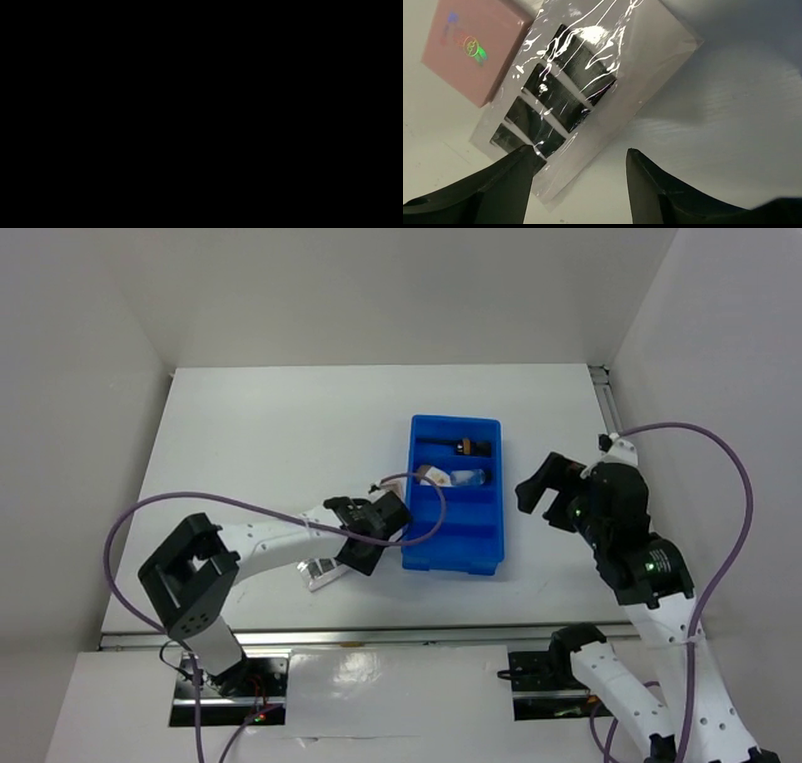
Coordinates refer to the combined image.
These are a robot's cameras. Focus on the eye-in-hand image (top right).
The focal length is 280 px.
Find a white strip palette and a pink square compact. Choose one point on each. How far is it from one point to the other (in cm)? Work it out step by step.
White strip palette: pixel (576, 84), depth ~ 17.1 cm
Pink square compact: pixel (477, 34), depth ~ 16.6 cm
Offset in the image plane ~ 6.6 cm
Depth offset = 17.1 - 16.6 = 0.5 cm
Total distance = sqrt(offset in the image plane**2 + depth offset**2) = sqrt(6.6**2 + 0.5**2) = 6.6 cm
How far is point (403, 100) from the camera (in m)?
0.226
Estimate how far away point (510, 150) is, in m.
0.212
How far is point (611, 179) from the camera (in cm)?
19.9
